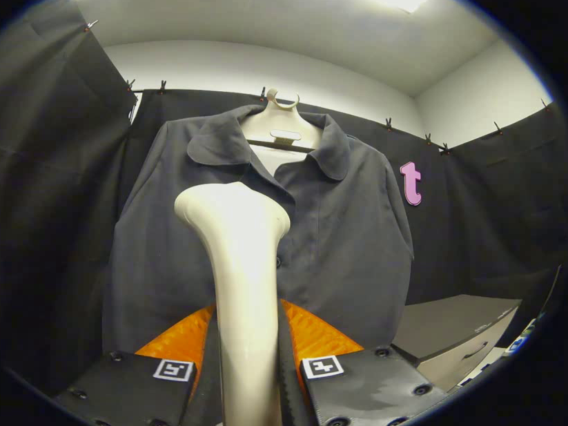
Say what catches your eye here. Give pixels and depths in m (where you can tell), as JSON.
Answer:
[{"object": "white hanger", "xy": [284, 114]}, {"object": "drawer", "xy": [453, 339]}, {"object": "dark grey collared shirt", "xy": [347, 242], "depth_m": 0.323}, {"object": "garment steamer", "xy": [243, 276], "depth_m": 0.116}]

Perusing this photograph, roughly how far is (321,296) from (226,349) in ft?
0.723

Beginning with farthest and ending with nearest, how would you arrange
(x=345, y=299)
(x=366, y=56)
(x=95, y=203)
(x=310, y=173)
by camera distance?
(x=366, y=56) → (x=95, y=203) → (x=310, y=173) → (x=345, y=299)

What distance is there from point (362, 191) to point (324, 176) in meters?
0.076

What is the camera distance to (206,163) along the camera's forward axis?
11.64 inches

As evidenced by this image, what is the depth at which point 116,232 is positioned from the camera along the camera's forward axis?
22.0 cm

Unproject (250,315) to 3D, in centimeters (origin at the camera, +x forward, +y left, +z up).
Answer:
(10.3, 1.5, -6.0)

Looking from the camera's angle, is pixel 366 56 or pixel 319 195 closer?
pixel 319 195

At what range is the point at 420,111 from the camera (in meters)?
2.240

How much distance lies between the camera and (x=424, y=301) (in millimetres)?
1120

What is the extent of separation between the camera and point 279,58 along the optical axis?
201.5 centimetres

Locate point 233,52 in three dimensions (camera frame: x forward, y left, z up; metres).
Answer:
(1.897, 0.477, 2.093)

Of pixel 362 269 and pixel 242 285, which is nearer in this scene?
pixel 242 285

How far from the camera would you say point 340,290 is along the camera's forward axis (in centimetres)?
29.7

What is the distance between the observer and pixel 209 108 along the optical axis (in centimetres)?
106.4

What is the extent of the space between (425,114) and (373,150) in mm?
2721

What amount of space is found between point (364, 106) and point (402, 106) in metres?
0.681

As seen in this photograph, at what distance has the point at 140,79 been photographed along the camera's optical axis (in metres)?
1.598
